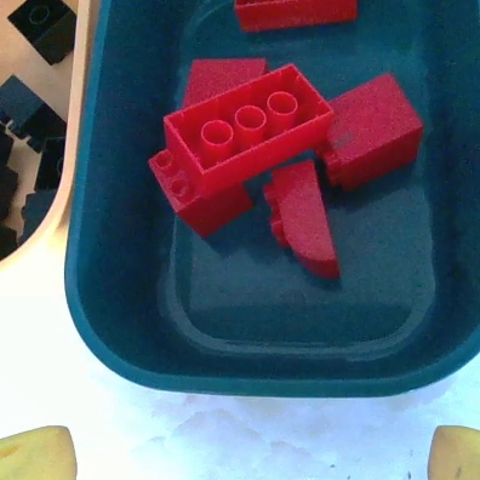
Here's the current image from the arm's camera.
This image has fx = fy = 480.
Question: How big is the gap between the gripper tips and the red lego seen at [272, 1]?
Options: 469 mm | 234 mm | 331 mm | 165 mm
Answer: 234 mm

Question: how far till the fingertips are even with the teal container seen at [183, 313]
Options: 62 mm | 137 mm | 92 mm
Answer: 137 mm

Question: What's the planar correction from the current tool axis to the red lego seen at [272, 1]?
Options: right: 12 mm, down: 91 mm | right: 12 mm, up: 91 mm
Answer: right: 12 mm, up: 91 mm

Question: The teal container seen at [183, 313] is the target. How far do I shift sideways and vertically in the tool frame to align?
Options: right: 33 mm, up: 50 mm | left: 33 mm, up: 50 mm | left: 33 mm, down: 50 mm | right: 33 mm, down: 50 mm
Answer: left: 33 mm, down: 50 mm

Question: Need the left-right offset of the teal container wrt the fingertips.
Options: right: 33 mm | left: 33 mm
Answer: left: 33 mm

